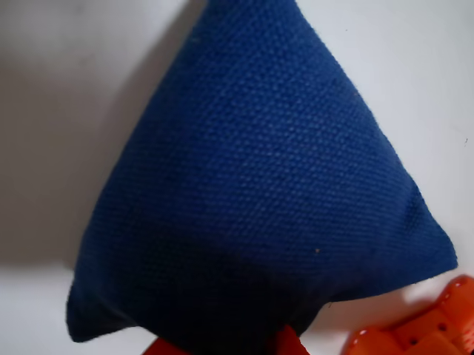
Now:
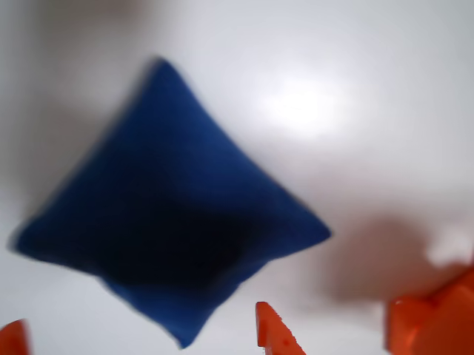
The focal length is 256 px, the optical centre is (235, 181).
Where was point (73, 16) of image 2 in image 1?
out of view
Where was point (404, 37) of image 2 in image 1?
out of view
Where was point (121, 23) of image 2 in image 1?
out of view
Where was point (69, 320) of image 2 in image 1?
out of view
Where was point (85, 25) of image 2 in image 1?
out of view
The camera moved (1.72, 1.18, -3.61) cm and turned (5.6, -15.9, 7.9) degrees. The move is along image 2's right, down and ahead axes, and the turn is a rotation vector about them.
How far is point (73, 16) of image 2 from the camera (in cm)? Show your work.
In image 1: out of view, so can't triangulate
Depth: about 8.9 cm
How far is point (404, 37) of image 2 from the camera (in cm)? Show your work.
In image 1: out of view, so can't triangulate
Depth: about 8.3 cm
